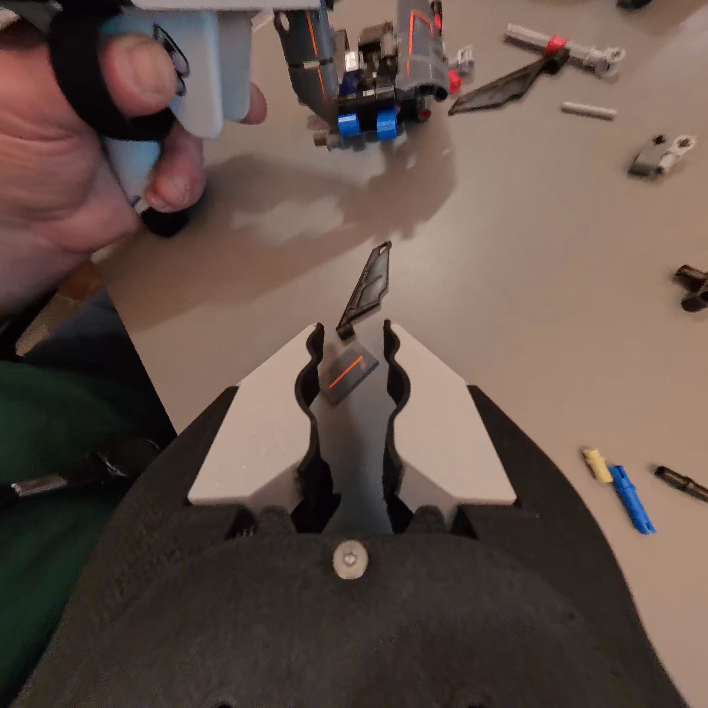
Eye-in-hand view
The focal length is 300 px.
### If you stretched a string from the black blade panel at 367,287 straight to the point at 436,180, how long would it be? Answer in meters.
0.070 m.

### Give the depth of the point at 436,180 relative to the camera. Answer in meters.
0.164 m.

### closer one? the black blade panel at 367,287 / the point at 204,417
The point at 204,417.

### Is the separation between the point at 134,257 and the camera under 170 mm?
No.

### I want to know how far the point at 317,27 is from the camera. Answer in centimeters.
11.3 cm.

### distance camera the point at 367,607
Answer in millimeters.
44 mm.

